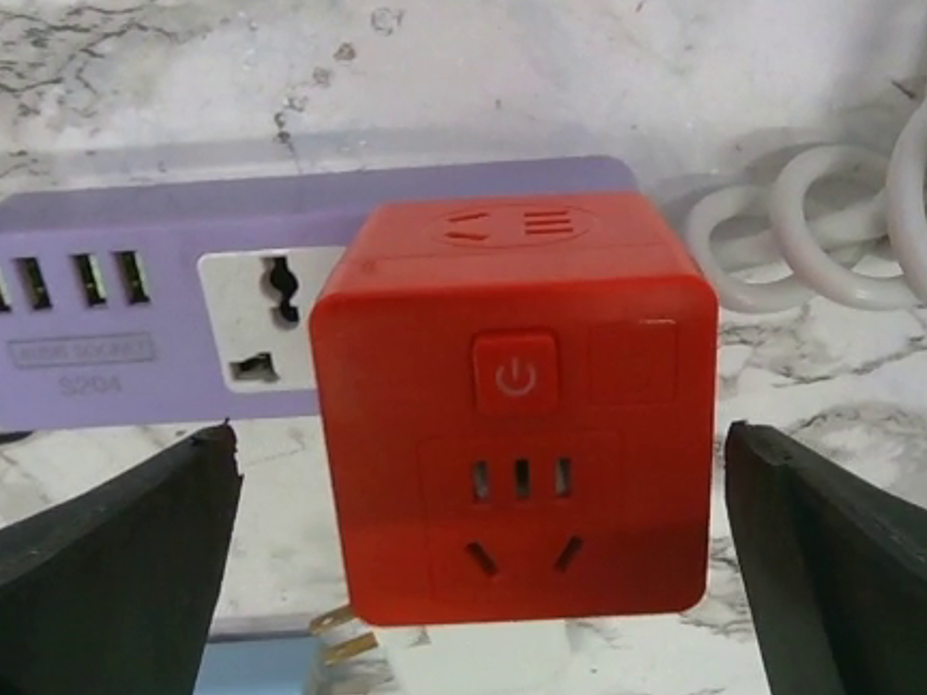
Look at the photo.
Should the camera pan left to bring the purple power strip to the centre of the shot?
yes
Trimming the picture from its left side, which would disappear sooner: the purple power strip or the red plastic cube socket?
the purple power strip
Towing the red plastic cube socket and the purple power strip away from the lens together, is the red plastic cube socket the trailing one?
yes
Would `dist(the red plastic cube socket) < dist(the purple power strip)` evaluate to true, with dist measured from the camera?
yes
